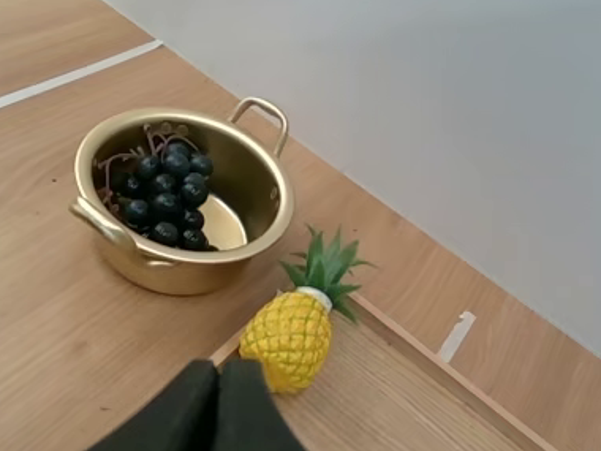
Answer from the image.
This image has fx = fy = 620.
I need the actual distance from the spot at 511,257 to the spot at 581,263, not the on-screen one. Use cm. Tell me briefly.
The spot at 581,263 lies at a distance from the spot at 511,257 of about 6.1 cm.
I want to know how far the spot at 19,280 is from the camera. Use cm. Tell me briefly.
The spot at 19,280 appears at a camera distance of 43.6 cm.
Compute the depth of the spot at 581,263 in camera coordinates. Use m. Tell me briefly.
The camera sees the spot at 581,263 at a depth of 0.540 m.
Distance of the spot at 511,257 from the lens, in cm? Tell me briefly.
The estimated depth of the spot at 511,257 from the camera is 57.7 cm.
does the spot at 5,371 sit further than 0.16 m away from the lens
Yep
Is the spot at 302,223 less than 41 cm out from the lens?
Nope
